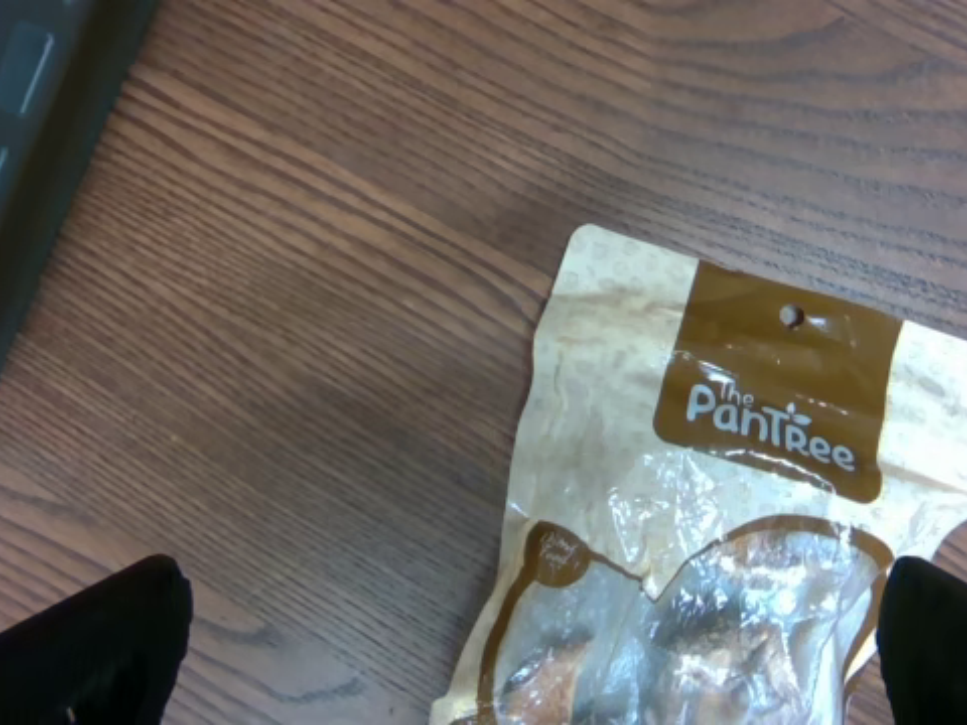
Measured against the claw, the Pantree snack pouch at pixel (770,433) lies right.
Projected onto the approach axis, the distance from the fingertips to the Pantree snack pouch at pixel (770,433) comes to 99 mm.
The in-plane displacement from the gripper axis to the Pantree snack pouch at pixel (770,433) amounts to 76 mm right and 34 mm down.
